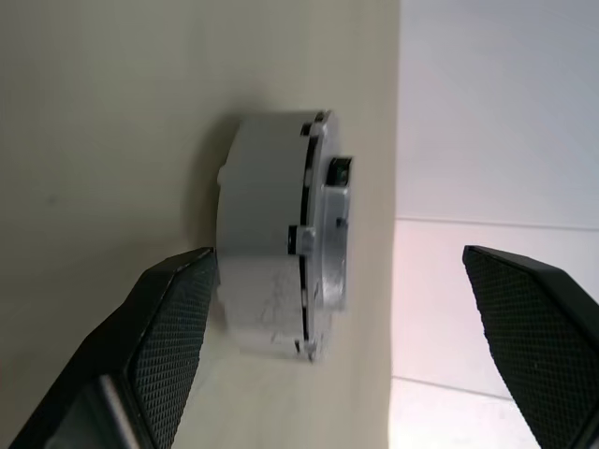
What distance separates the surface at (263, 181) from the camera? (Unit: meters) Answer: Roughly 0.114 m
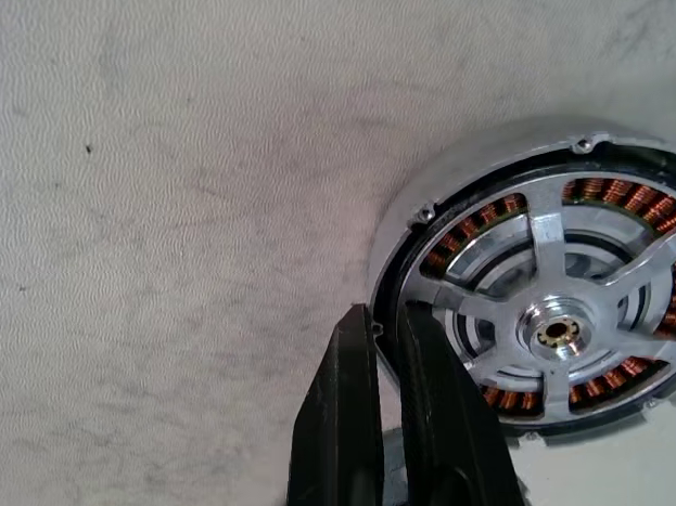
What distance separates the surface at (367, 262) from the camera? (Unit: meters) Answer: Roughly 0.132 m
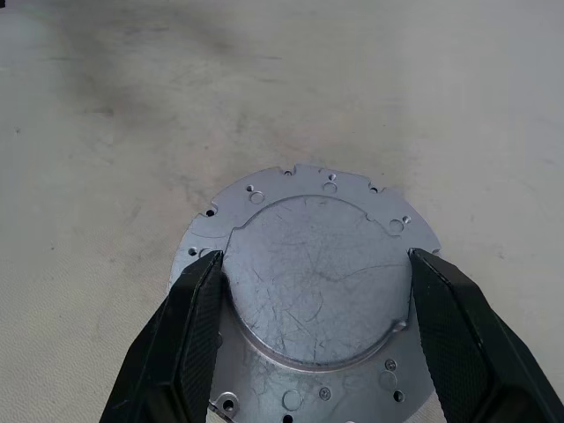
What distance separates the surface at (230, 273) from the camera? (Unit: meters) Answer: Roughly 0.101 m
